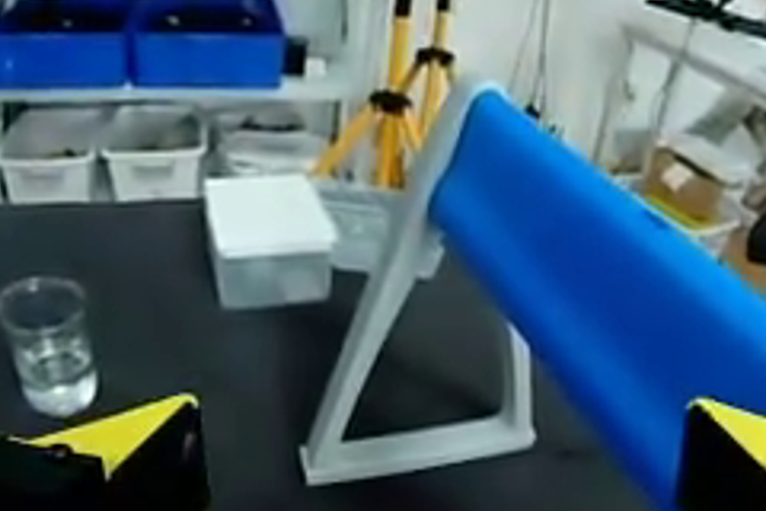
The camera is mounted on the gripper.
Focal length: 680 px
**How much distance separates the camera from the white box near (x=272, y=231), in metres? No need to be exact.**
I'd say 0.57 metres.

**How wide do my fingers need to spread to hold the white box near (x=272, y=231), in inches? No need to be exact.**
I'd estimate 4 inches.

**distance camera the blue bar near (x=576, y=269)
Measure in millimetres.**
Estimated at 235 millimetres.

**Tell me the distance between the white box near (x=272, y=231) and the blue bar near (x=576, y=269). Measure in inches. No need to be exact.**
approx 15 inches

